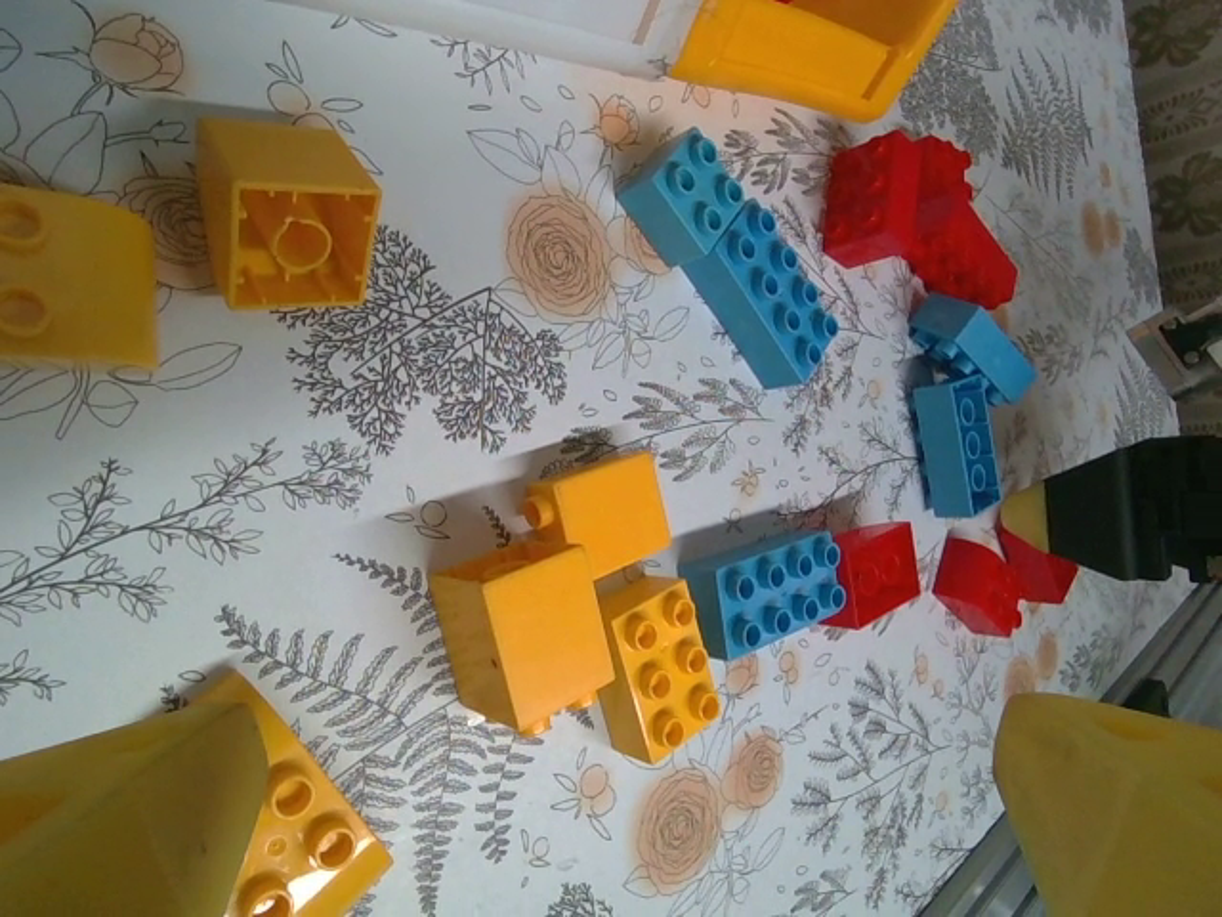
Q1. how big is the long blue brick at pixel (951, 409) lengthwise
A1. 2.5 inches end to end.

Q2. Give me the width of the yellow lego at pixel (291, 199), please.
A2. Looks like 1.5 inches.

